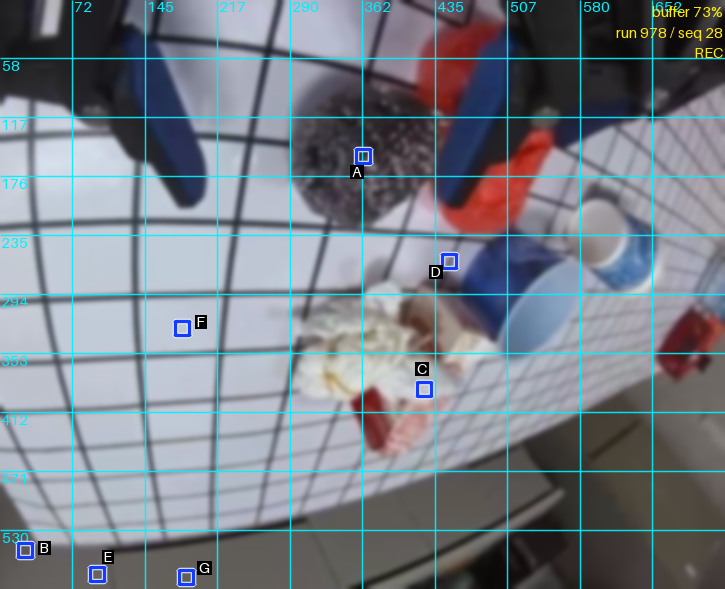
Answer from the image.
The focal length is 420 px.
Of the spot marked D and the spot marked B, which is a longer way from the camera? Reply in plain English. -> Comparing the spot marked D with the spot marked B, the object at greater depth is the spot marked B.
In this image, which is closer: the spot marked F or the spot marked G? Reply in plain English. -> Of the spot marked F and the spot marked G, the one in front from the camera's view is the spot marked F.
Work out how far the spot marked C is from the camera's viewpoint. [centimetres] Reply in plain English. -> The spot marked C sits 22.7 cm from the camera.
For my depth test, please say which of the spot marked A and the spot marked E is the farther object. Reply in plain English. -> Looking at the spot marked A and the spot marked E, the one further back is the spot marked E.
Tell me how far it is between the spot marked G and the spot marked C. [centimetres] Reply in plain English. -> The Euclidean distance from the spot marked G to the spot marked C measures 135.7 cm.
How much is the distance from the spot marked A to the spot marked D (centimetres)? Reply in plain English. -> As the crow flies, the spot marked A to the spot marked D is 13.8 cm.
